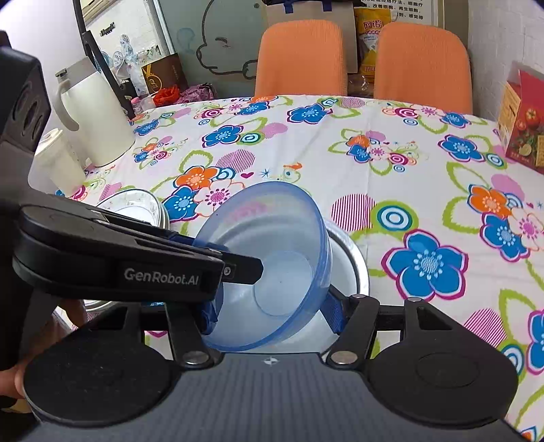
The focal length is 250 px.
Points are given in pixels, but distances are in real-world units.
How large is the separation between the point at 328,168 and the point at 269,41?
2.666 ft

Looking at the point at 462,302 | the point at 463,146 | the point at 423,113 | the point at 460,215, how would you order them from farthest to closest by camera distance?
the point at 423,113, the point at 463,146, the point at 460,215, the point at 462,302

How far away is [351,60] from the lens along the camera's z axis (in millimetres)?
976

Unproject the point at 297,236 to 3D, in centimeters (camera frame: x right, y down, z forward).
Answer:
(1.5, 0.8, 15.0)

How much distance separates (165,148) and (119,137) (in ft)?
0.475

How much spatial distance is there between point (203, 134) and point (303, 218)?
405 mm

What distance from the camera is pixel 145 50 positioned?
151.3 centimetres

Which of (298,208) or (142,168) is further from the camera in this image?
(142,168)

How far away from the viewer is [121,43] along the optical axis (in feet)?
4.926

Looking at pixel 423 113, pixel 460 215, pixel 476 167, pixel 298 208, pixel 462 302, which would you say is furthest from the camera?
pixel 423 113

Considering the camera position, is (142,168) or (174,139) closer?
(142,168)

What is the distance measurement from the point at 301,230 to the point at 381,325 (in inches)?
2.97

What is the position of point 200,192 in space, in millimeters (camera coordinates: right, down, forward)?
(-102, -42, 350)

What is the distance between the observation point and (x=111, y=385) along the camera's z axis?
0.039 meters

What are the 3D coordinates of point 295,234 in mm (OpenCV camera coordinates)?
(14, 8, 151)

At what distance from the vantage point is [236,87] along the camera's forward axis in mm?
1583

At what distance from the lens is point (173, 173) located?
15.67 inches

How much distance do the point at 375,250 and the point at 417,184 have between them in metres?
0.122

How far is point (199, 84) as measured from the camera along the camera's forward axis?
157.5cm

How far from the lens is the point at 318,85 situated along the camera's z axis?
82.8cm

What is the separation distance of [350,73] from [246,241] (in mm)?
1167

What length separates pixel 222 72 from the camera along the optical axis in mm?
1517

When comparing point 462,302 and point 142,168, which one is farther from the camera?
point 142,168
